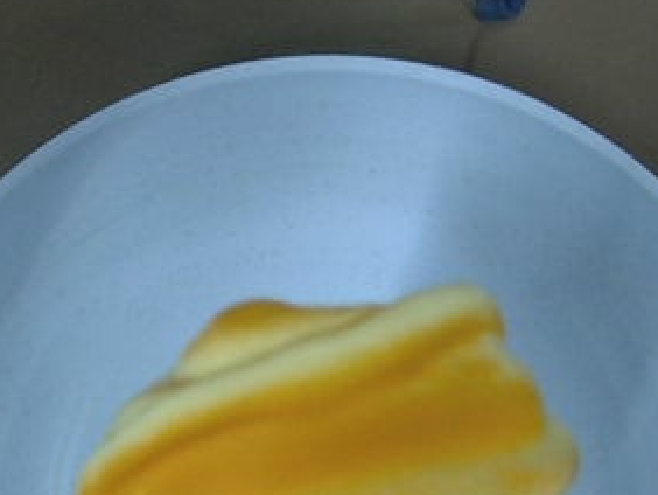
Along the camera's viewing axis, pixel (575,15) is 24.5 cm out.
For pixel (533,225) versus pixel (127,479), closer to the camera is pixel (127,479).
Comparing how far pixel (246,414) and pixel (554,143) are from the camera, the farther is pixel (554,143).
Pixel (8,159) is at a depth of 23.7 cm.
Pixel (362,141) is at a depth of 23.0 cm.
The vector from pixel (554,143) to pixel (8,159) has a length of 11.7 cm.
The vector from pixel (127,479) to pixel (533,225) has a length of 14.0 cm.
